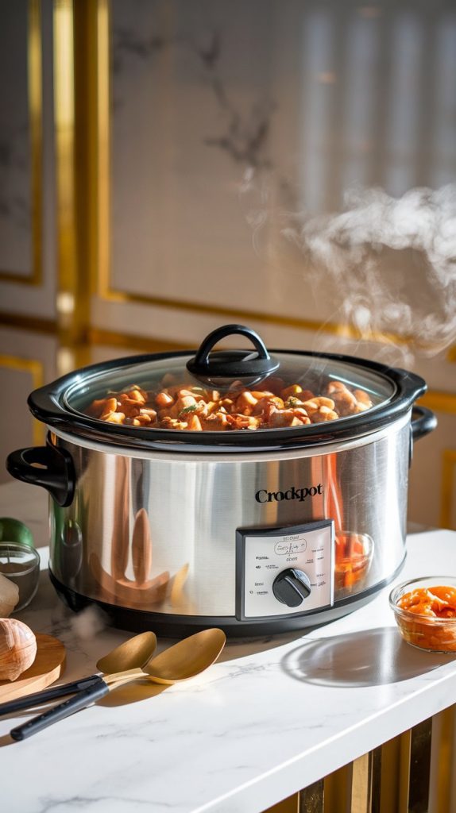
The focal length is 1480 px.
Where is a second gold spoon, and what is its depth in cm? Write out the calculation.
Location: (152, 671)
Opposite edges: (9, 733), (224, 640)
Size in pixels = sqrt((224 - 9)^2 + (733 - 640)^2) = 234 px
Real size: about 21.4 cm
Distance from the camera = focal length * real size / size in pixels = 1480 * 21.4 / 234 = 135.4 cm
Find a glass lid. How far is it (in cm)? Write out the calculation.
Location: (227, 388)
Opposite edges: (64, 394), (393, 383)
Size in pixels = sqrt((393 - 64)^2 + (394 - 383)^2) = 329 px
Real size: about 33.3 cm
Distance from the camera = focal length * real size / size in pixels = 1480 * 33.3 / 329 = 149.8 cm
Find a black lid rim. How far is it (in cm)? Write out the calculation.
Location: (233, 440)
Opposite edges: (37, 417), (408, 410)
Size in pixels = sqrt((408 - 37)^2 + (417 - 410)^2) = 371 px
Real size: about 34.5 cm
Distance from the camera = focal length * real size / size in pixels = 1480 * 34.5 / 371 = 137.6 cm
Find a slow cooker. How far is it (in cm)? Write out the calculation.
Location: (224, 484)
Opposite edges: (13, 475), (407, 472)
Size in pixels = sqrt((407 - 13)^2 + (475 - 472)^2) = 394 px
Real size: about 37.3 cm
Distance from the camera = focal length * real size / size in pixels = 1480 * 37.3 / 394 = 140.1 cm
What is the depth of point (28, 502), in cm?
182.5
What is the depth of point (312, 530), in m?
1.376
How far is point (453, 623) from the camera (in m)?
1.387
